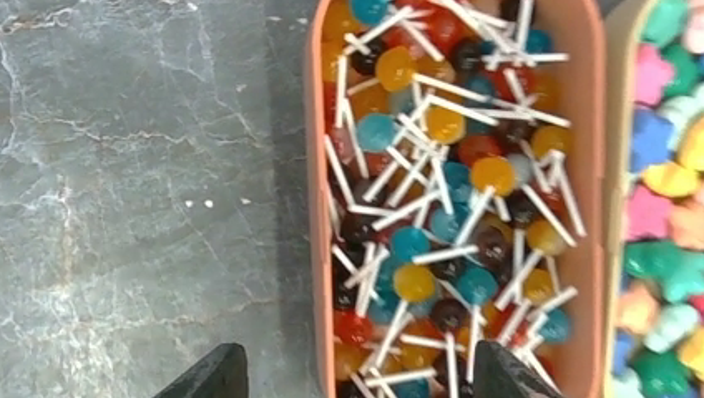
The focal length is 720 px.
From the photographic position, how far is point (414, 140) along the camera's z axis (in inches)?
10.23

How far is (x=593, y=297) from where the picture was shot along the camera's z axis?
0.256m

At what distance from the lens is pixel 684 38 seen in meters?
0.285

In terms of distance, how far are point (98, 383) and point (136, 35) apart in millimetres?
131

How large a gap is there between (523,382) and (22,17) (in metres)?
0.226

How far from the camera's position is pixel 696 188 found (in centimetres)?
28.4

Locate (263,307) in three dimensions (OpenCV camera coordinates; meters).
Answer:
(-0.035, 0.043, 0.279)

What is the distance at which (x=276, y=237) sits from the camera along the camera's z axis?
27.9cm

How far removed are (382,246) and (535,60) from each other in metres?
0.088

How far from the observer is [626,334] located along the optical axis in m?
0.288

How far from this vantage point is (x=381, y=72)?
25.9 cm

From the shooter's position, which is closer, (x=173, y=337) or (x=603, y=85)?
(x=603, y=85)

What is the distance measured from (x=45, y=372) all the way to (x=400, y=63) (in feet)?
0.570

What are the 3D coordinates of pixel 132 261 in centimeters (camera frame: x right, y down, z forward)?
(-8.3, 2.4, 27.0)

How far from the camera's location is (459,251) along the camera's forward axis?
0.851 ft

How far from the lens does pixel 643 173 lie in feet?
0.928

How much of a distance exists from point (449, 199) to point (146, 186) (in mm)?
112

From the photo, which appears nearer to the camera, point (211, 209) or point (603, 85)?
point (603, 85)

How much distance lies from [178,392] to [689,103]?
0.789 feet

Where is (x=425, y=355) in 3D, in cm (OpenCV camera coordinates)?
(2.8, 6.0, 26.9)
